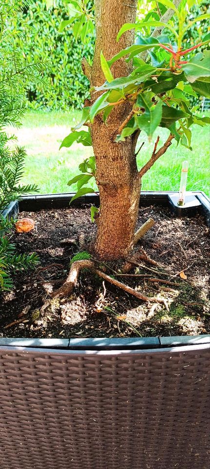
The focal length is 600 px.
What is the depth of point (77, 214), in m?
1.50
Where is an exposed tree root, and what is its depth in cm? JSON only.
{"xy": [92, 267], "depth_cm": 119.9}
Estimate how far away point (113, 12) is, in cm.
104.6
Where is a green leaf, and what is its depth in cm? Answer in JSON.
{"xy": [143, 26], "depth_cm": 91.2}
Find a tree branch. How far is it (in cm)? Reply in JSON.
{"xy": [156, 155], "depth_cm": 112.0}
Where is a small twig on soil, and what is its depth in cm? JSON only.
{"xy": [150, 268], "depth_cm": 121.5}
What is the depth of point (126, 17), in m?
1.05
